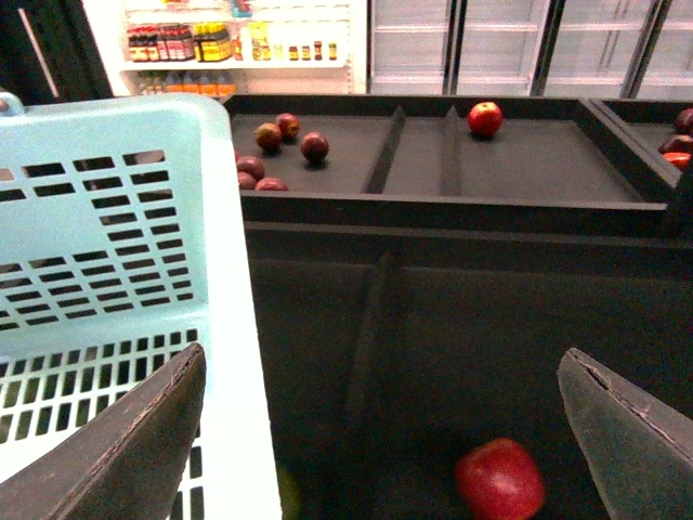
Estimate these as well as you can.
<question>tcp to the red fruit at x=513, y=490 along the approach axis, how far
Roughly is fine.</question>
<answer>0.16 m</answer>
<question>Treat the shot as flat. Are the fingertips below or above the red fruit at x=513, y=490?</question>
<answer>above</answer>
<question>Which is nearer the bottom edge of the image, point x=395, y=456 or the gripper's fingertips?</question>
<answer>point x=395, y=456</answer>
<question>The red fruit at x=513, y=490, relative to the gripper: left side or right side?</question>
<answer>right</answer>
